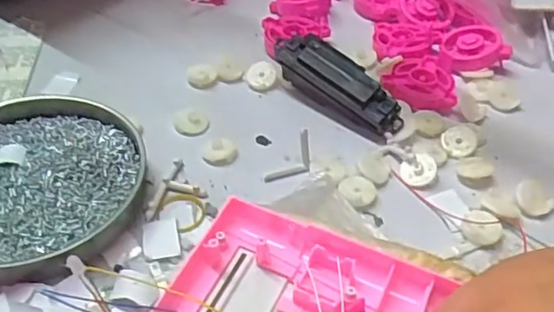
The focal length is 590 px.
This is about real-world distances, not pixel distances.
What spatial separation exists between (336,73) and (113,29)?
0.212m

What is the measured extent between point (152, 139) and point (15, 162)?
0.286 ft

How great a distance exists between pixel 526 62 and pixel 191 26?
0.281 meters

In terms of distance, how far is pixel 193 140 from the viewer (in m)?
0.400

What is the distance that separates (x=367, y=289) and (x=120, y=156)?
0.176 metres

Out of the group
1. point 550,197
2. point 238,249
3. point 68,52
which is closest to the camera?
point 238,249

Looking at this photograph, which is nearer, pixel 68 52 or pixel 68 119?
pixel 68 119

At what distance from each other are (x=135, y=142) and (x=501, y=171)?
235mm

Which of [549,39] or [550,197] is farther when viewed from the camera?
[549,39]

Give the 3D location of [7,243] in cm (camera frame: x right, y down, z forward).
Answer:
(-15.1, 5.0, 32.9)

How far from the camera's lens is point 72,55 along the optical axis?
474 millimetres

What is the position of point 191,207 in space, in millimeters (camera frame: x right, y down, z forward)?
(-52, 31, 357)

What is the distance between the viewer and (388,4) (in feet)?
1.682

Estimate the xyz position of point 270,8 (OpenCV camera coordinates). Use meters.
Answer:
(-0.006, -0.133, 0.526)

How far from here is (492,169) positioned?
0.376 m

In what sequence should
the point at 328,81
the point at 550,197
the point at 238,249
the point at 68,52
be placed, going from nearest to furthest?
the point at 238,249 < the point at 550,197 < the point at 328,81 < the point at 68,52

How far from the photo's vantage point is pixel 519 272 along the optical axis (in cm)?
22.1

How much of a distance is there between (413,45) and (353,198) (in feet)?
0.544

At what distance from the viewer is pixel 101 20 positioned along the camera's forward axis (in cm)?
51.1

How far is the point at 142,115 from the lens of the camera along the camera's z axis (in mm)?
417

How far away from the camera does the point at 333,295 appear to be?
0.280 metres

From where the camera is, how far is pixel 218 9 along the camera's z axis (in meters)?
0.534

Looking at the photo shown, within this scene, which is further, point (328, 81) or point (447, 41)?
point (447, 41)
